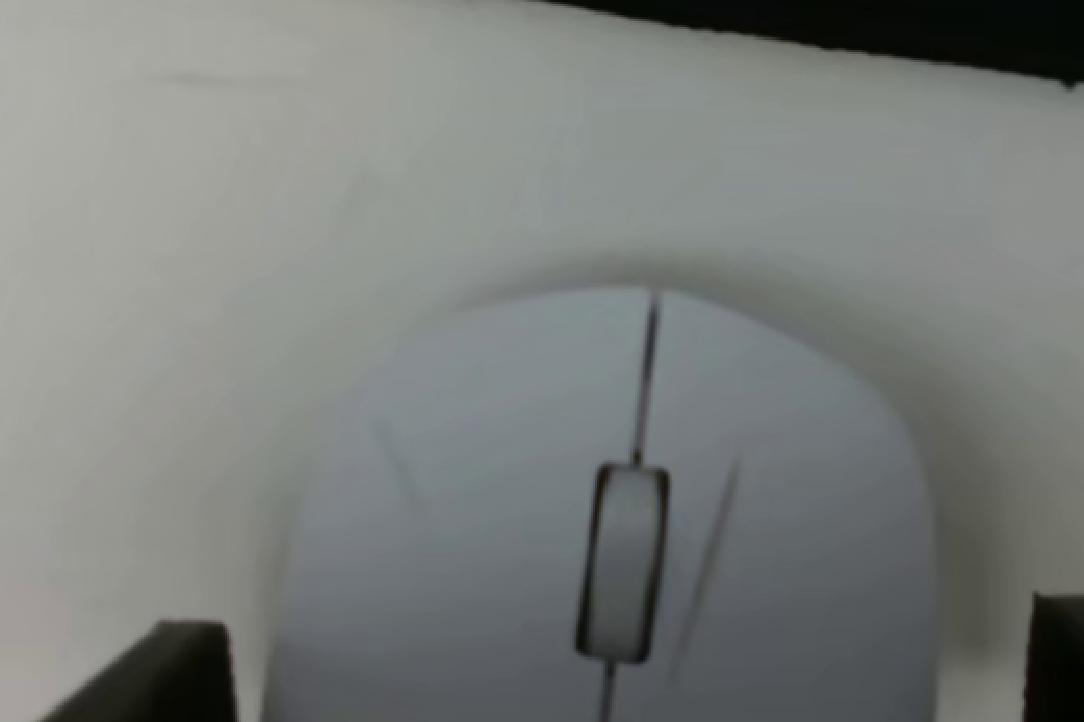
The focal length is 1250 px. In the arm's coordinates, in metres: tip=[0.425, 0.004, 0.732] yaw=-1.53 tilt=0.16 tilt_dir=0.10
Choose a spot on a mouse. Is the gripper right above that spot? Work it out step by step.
Mouse: at (618, 577)
Spot straight below the gripper: (633, 675)
Offset right in the image ≈ -0.002 m
Offset up in the image ≈ 0.012 m
Image right, in the arm's axes = (cos(yaw), sin(yaw)) = (cos(-1.53), sin(-1.53)) = (0.041, -0.999)
Image up, in the arm's axes = (-sin(yaw), cos(yaw)) = (0.999, 0.041)
Move = offset right × image right + offset up × image up = -0.002 × (0.041, -0.999) + 0.012 × (0.999, 0.041) = (0.012, 0.002) m
New position = tip + move = (0.425, 0.004) + (0.012, 0.002) = (0.437, 0.006) m
Length of the move = √(0.012² + 0.002²) = 0.012 m
Lined up (within 0.02 m)? 0.012 < 0.02, so yes
